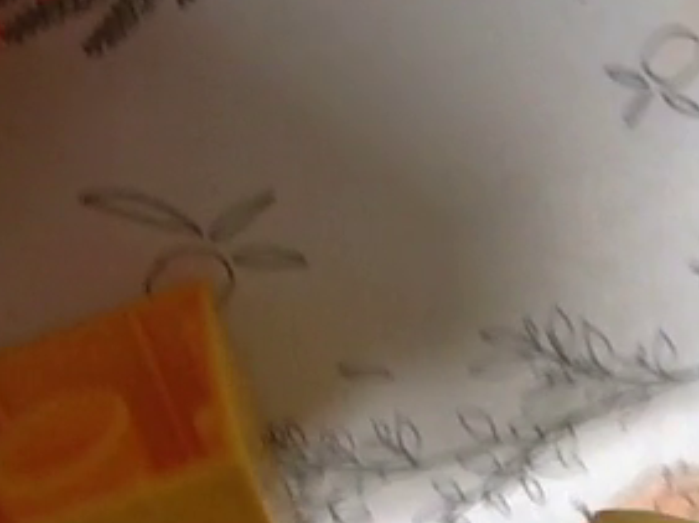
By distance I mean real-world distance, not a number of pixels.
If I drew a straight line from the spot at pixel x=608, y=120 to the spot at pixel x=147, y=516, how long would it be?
about 6.0 cm
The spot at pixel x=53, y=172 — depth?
about 8.8 cm
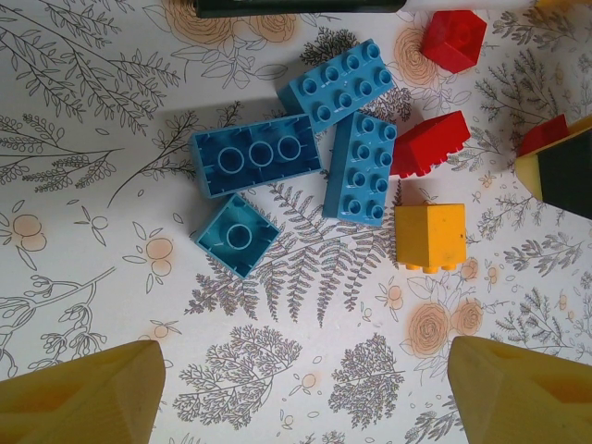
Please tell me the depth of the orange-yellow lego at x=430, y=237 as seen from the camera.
about 21.9 cm
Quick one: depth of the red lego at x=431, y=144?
about 21.8 cm
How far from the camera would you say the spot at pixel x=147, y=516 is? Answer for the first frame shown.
about 6.7 cm
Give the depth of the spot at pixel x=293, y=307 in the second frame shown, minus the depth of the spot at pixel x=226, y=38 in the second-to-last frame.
13.1 cm
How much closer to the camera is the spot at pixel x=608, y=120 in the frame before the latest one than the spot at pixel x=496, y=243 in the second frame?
19.0 cm
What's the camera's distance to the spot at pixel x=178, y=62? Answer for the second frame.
about 18.7 cm
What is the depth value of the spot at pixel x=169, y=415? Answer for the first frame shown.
about 8.0 cm
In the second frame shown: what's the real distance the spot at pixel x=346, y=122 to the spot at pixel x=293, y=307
about 11.5 cm
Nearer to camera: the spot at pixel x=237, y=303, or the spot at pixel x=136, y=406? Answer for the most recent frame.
the spot at pixel x=136, y=406
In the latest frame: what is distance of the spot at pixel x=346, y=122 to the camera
about 21.5 cm
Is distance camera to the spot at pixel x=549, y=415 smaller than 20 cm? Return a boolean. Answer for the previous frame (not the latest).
true
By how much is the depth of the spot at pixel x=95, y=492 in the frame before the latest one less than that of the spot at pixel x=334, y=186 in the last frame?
14.6 cm
